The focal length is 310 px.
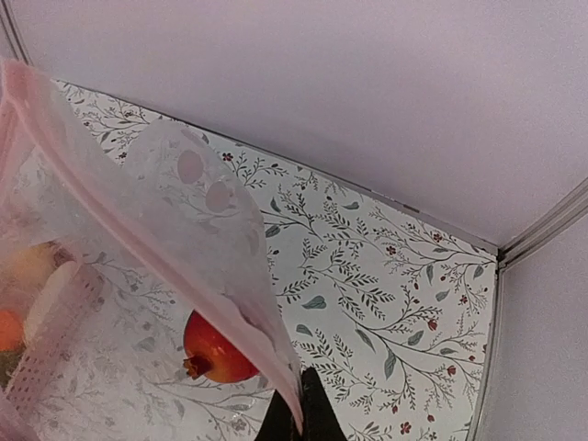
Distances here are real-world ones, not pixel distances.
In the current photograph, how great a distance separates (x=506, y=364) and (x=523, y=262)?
0.609ft

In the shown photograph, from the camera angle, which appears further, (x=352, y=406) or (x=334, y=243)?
(x=334, y=243)

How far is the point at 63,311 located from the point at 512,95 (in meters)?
0.594

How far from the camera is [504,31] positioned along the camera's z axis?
0.238m

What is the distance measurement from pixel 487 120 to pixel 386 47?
15.7 cm

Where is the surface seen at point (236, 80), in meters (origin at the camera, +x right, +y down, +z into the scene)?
(-0.087, -0.206, 0.431)

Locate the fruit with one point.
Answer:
(217, 348)

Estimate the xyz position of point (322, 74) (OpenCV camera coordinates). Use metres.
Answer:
(0.036, -0.186, 0.377)

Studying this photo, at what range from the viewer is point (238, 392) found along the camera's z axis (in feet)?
1.075

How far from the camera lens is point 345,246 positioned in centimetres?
44.5

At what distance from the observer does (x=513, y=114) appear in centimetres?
30.7

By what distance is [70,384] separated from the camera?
0.951ft

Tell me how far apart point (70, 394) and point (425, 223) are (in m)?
0.584

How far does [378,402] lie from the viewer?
338 mm

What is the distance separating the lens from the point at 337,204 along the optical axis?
48.1 cm

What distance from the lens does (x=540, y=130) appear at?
0.302m

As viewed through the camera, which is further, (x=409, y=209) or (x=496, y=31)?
(x=409, y=209)

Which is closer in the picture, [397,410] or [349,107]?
[397,410]
